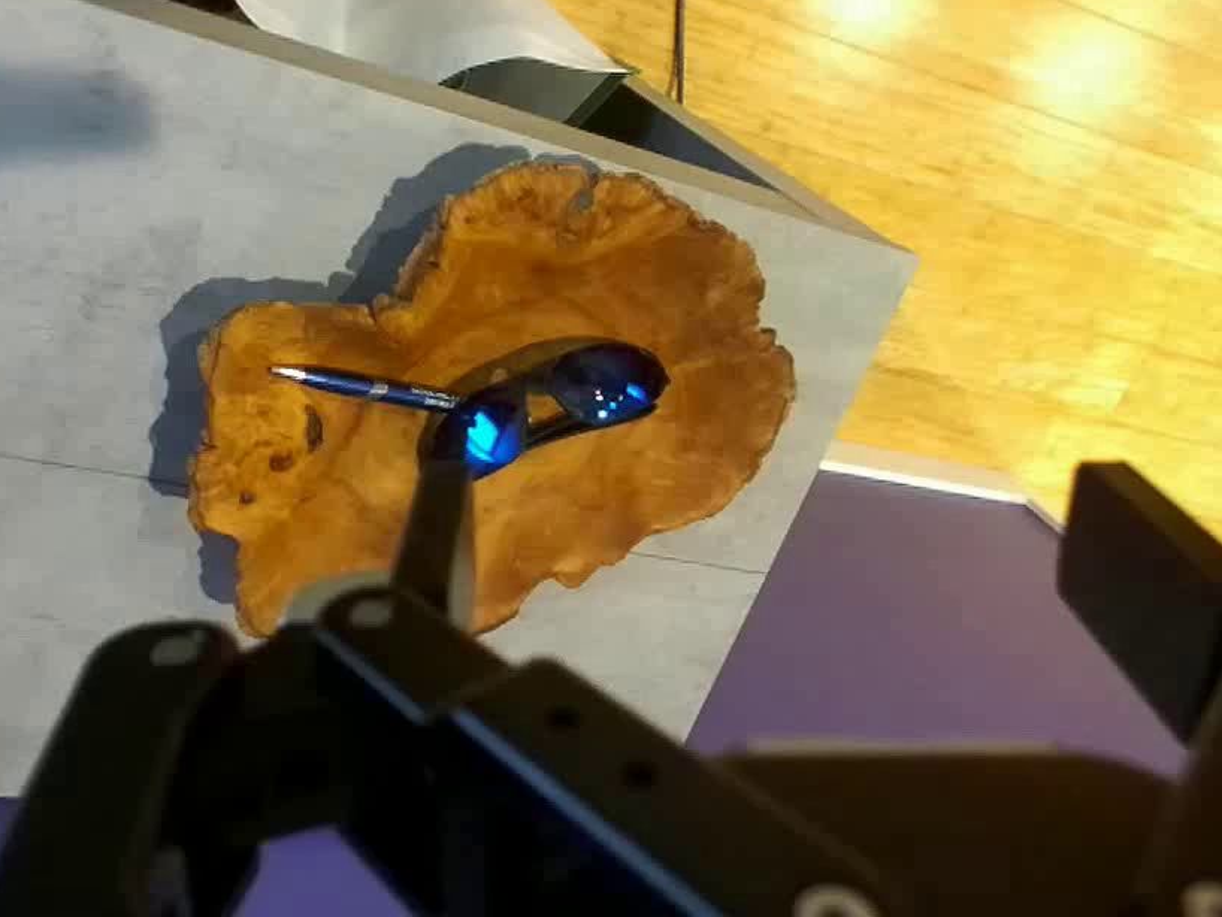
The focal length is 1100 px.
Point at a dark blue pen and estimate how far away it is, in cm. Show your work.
Pixel: (333, 381)
Edge pixels: (270, 370), (457, 404)
Size in pixels = √((457 - 270)² + (404 - 370)²) = 190 px
Real size ≈ 9.8 cm
Depth = focal length · real size / size in pixels = 1100 · 9.8 / 190 = 56.7 cm
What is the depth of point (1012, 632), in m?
1.541
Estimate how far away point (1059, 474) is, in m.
2.099
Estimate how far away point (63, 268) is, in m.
0.500
